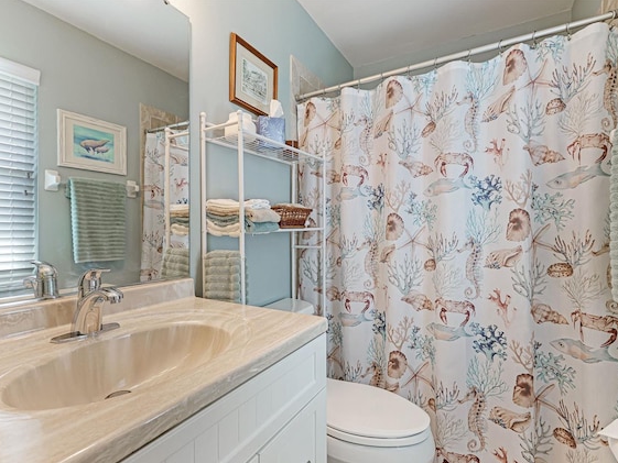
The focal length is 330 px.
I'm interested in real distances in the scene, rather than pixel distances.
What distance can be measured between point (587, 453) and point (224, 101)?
1.95 m

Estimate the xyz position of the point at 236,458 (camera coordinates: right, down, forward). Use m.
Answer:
(-0.13, 0.40, 0.57)

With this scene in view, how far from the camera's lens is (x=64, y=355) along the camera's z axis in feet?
2.13

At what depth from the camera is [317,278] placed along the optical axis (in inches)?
70.4

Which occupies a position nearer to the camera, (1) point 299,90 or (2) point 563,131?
(2) point 563,131

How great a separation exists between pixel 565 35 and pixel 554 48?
0.65 feet

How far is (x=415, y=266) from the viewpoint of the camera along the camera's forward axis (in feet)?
5.10

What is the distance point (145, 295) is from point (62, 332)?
0.25 m

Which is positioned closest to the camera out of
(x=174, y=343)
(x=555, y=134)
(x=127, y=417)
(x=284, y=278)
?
(x=127, y=417)

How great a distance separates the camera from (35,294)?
29.7 inches

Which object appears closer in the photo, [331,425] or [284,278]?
[331,425]

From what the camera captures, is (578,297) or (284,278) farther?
(284,278)

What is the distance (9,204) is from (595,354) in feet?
6.19

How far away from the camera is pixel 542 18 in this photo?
1963mm

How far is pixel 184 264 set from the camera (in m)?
1.14

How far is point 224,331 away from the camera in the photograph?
0.80 m

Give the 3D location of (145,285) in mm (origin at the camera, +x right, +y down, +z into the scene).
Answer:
(-507, 168, 996)

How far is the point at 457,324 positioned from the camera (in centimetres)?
146

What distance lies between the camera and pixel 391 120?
1.60 meters

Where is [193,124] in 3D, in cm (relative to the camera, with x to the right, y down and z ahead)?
(-42, -39, 117)

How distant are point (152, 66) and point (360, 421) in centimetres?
142

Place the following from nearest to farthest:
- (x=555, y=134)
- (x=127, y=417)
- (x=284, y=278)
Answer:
(x=127, y=417) → (x=555, y=134) → (x=284, y=278)

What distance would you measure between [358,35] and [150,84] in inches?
61.0
